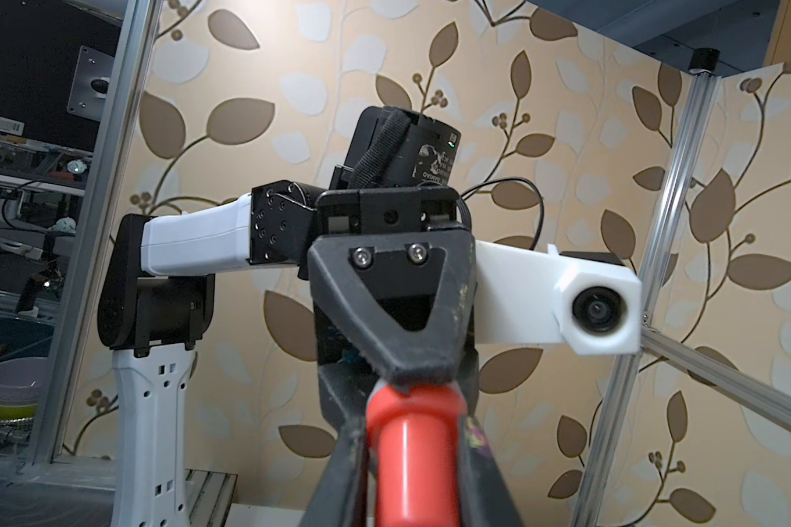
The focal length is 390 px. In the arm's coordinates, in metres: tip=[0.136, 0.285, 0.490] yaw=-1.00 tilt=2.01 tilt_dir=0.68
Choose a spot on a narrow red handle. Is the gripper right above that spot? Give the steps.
Narrow red handle: at (413, 475)
Where the gripper would land: (414, 442)
Gap right in the image ~ -0.001 m
Gap up in the image ~ -0.014 m
Image right, in the arm's axes = (cos(yaw), sin(yaw)) = (cos(-1.00), sin(-1.00)) = (0.540, -0.841)
Image up, in the arm's axes = (-sin(yaw), cos(yaw)) = (0.841, 0.540)
Move = gap right * image right + gap up * image up = -0.001 * (0.540, -0.841) + (-0.014) * (0.841, 0.540) = (-0.012, -0.007) m
Goal = tip + move = (0.136, 0.285) + (-0.012, -0.007) = (0.124, 0.278) m
Length of the move = sqrt((-0.012)**2 + (-0.007)**2) = 0.014 m
Lined up (within 0.02 m)? 0.014 < 0.02, so yes
